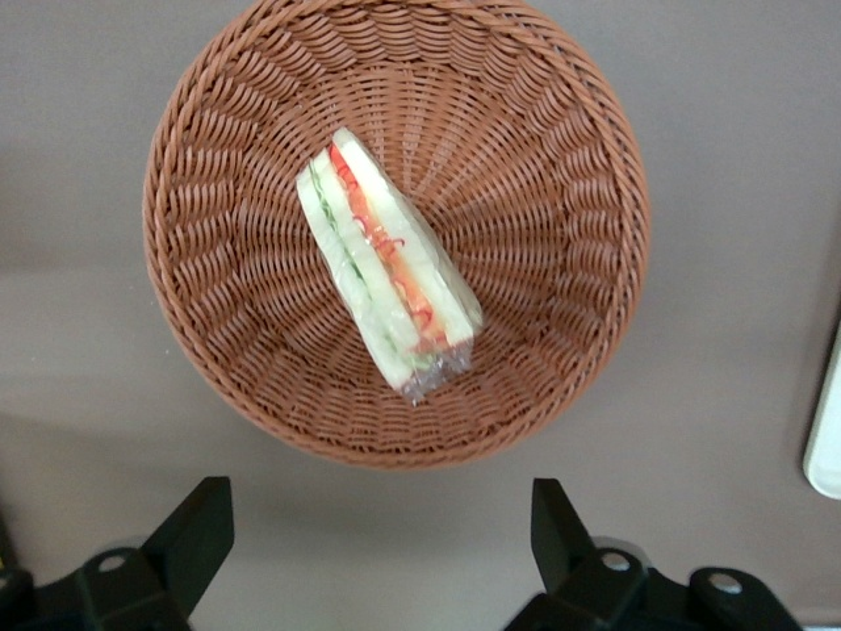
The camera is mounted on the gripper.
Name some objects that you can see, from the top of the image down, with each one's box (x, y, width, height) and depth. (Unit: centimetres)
brown wicker basket: [143, 0, 506, 468], 31.1 cm
wrapped sandwich: [297, 129, 185, 273], 24.0 cm

